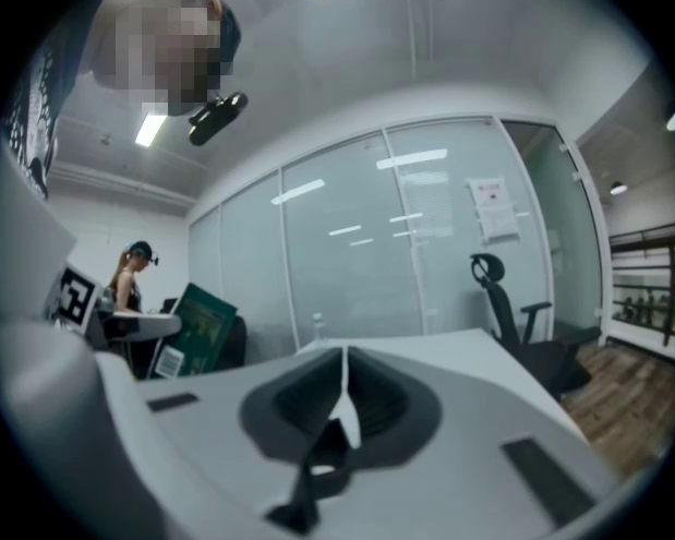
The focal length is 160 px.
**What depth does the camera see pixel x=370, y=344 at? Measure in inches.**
33.2

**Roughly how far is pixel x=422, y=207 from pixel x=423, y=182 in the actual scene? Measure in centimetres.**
20.6

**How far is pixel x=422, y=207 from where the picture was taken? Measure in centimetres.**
105.7

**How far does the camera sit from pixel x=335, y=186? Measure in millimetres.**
1311

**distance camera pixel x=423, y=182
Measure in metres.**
1.051

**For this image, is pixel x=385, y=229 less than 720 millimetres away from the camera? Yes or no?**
no

